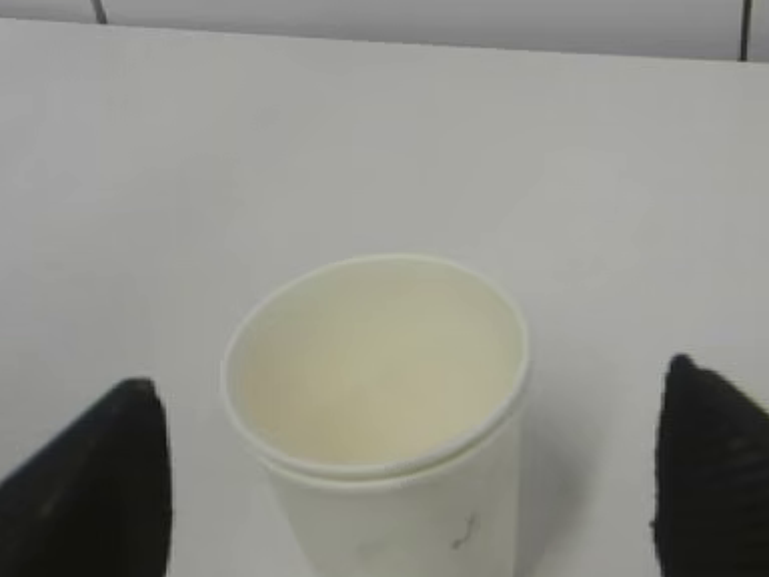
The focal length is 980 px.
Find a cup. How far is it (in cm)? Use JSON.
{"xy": [373, 379], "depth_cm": 26.9}
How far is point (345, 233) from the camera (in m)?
0.426
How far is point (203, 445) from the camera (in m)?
0.335
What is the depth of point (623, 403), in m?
0.329
